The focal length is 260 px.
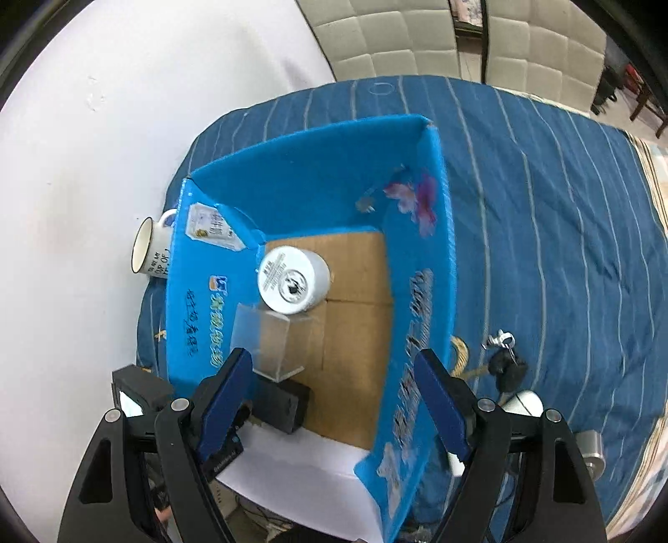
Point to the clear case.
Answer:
(276,347)

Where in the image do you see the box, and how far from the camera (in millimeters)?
(317, 188), 234 millimeters

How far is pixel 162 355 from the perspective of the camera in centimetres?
36.3

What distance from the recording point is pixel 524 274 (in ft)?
0.70

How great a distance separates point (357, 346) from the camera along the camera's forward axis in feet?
0.88

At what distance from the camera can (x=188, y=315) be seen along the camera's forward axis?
0.25 meters

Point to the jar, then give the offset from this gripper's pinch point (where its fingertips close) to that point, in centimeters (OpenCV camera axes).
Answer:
[292, 280], offset (-4.2, -3.8, 12.3)

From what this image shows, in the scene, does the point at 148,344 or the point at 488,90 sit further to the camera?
the point at 148,344

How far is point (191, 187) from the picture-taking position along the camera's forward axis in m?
0.24

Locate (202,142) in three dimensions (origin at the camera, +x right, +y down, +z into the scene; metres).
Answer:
(-0.257, -0.272, 0.401)

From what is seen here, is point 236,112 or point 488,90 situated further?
point 236,112

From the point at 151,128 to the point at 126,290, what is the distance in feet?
1.01

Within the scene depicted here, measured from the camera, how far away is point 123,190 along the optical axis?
12.34 inches

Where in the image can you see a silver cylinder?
(591, 451)

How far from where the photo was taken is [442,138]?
252mm

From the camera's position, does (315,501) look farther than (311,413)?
No

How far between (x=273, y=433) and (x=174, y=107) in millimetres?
611

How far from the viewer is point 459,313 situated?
0.24m

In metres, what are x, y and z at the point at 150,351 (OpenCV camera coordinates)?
(-0.332, 0.126, 0.366)

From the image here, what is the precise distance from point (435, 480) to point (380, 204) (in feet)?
1.03
